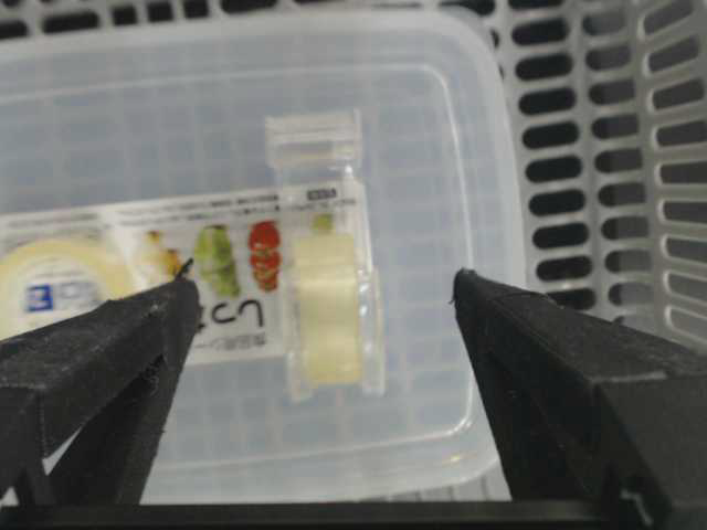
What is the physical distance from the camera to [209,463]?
0.754 ft

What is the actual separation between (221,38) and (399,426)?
13.6cm

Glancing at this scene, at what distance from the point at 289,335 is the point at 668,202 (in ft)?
0.572

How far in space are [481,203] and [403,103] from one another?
4.0cm

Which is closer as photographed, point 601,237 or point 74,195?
point 74,195

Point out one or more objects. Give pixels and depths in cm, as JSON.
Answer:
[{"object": "dispenser", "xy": [319, 298], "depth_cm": 18.7}, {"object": "translucent container", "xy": [443, 134], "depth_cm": 21.9}]

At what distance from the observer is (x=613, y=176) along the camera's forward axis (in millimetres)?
301

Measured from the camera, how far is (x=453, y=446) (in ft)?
0.757

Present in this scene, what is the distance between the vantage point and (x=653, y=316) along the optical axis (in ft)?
0.972

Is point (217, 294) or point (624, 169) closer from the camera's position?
point (217, 294)

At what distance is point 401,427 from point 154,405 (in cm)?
11.1

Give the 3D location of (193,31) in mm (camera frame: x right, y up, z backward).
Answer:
(-45, 70, -215)

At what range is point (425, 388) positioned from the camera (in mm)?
228

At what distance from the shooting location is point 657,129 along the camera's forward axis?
279 millimetres

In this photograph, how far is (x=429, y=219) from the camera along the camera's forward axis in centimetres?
22.2

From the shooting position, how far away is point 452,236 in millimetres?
222

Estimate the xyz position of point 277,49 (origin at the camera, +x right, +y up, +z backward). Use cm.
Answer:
(-1.9, 6.5, -21.6)

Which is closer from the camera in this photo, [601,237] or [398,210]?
[398,210]
